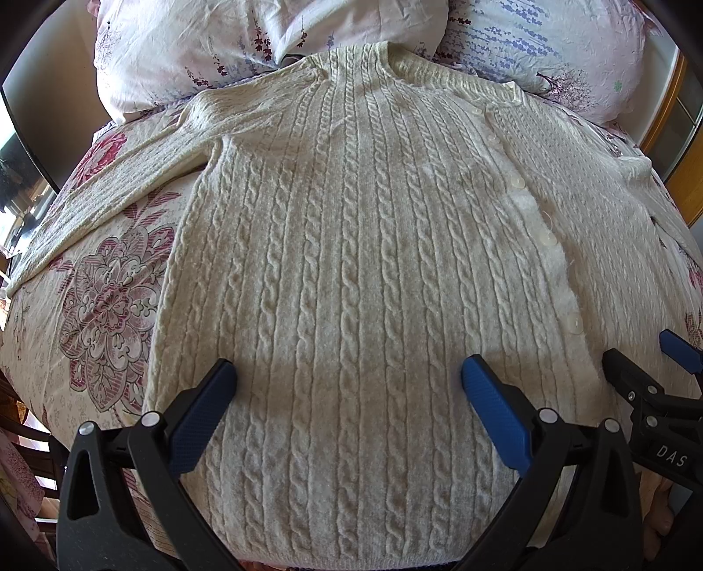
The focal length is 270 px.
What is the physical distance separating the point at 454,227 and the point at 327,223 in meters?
0.067

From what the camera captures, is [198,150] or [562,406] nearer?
[562,406]

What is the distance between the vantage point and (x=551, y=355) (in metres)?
0.100

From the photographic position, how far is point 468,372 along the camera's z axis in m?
0.098

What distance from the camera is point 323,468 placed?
86 mm

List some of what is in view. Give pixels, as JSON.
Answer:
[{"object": "floral bedspread", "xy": [101, 307]}, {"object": "cream cable-knit buttoned cardigan", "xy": [351, 245]}]

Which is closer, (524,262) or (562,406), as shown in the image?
(562,406)

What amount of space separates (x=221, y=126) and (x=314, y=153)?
0.100 m

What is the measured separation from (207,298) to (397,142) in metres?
0.159

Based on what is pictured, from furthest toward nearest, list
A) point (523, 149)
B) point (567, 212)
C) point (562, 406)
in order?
point (523, 149) → point (567, 212) → point (562, 406)

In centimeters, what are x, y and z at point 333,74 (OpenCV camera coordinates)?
(-1.9, -24.1, 23.7)

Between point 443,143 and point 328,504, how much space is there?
0.751ft

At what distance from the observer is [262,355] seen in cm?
10.9

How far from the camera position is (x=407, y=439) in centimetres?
9.2

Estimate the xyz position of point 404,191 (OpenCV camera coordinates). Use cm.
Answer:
(3.1, -5.5, 14.6)

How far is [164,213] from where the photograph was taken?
0.154 meters

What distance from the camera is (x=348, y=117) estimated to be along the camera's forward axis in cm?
19.1

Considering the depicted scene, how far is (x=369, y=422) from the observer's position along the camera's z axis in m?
0.095
